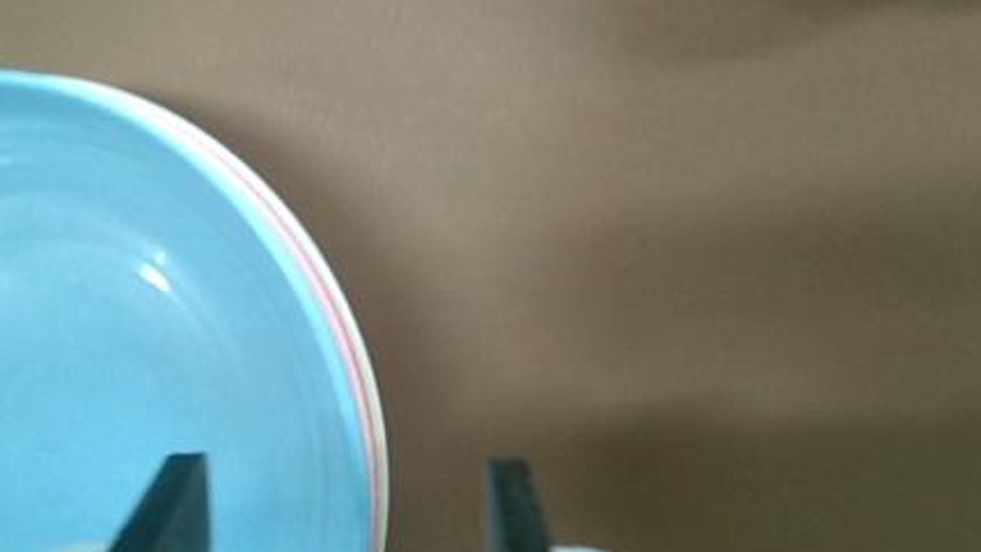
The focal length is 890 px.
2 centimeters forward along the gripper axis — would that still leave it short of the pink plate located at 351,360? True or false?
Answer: True.
